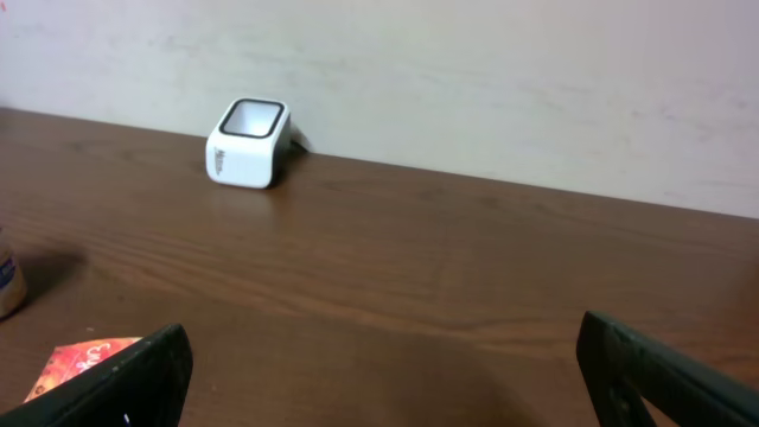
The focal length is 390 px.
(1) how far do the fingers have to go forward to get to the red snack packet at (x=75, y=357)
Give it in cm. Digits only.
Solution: 10.5
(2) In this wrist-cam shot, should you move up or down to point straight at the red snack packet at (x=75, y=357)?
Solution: down
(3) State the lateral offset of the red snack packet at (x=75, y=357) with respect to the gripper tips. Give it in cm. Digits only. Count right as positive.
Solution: -18.8
